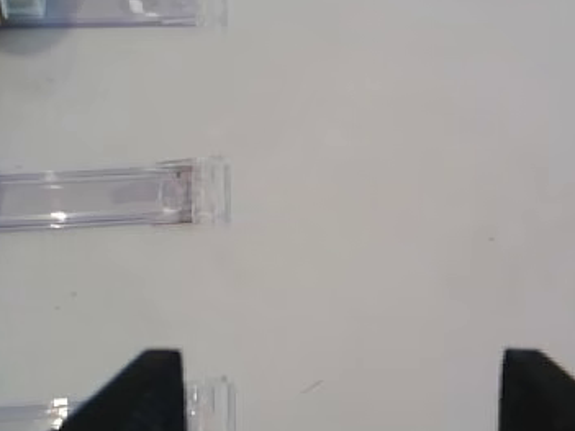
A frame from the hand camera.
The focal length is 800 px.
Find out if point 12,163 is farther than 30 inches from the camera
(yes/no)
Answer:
no
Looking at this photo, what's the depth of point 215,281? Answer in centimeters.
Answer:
32.9 centimeters
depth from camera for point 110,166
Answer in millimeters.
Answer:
367 millimeters
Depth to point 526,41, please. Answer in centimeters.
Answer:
43.6 centimeters
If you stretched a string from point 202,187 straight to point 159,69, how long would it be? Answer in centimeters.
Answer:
8.2 centimeters
